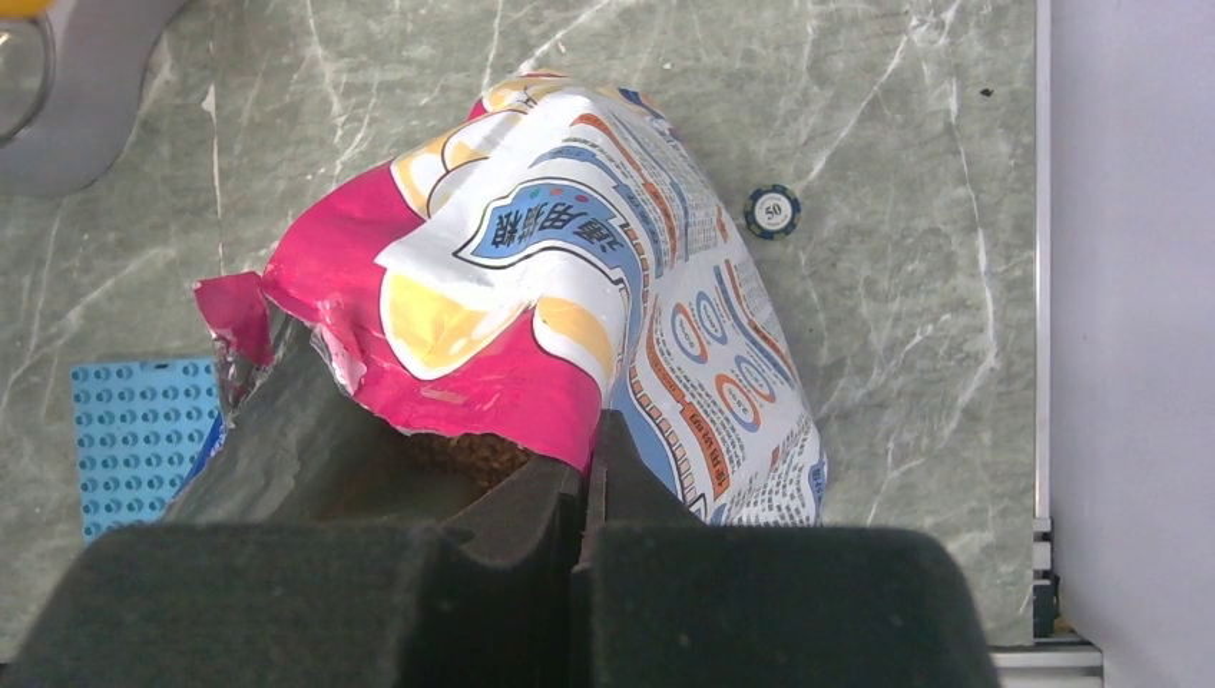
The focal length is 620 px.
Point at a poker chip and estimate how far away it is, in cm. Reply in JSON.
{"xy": [774, 207], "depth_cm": 44.9}
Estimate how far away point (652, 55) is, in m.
0.447
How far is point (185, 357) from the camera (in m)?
0.460
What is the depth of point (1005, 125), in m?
0.447
